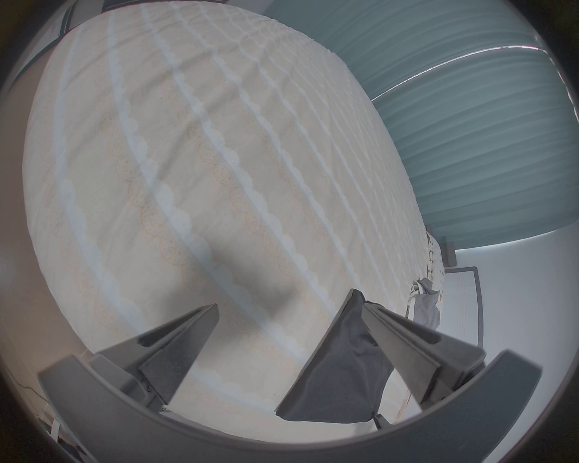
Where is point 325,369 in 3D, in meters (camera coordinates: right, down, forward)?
(0.051, 0.187, 0.167)

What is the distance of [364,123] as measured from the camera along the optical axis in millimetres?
486

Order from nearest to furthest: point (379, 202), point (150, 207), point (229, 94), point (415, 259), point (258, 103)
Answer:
point (150, 207), point (229, 94), point (258, 103), point (379, 202), point (415, 259)

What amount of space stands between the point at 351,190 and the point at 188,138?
0.924 feet

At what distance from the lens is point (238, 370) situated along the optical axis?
0.116 m

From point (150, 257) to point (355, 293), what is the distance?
0.268 metres

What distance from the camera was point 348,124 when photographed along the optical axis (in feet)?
1.213

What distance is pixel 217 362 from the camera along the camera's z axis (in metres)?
0.108

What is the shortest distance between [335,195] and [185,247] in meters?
0.229

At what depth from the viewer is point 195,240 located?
12.0 cm

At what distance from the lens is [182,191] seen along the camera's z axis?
4.64 inches

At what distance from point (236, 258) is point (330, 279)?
0.460 ft

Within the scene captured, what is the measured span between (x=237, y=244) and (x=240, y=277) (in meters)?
0.031

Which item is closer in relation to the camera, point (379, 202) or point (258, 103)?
point (258, 103)

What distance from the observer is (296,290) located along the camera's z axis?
17.7cm

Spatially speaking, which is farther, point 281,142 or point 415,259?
point 415,259

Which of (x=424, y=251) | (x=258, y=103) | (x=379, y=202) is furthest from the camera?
(x=424, y=251)

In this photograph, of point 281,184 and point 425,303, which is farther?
point 425,303

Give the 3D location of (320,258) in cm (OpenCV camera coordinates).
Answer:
(4.3, 3.6, 21.0)

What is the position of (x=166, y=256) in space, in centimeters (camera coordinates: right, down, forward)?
(-9.5, 1.9, 10.3)

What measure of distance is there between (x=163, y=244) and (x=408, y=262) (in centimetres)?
70.6

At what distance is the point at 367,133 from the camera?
1.559 ft

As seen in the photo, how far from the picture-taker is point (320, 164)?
0.246 meters
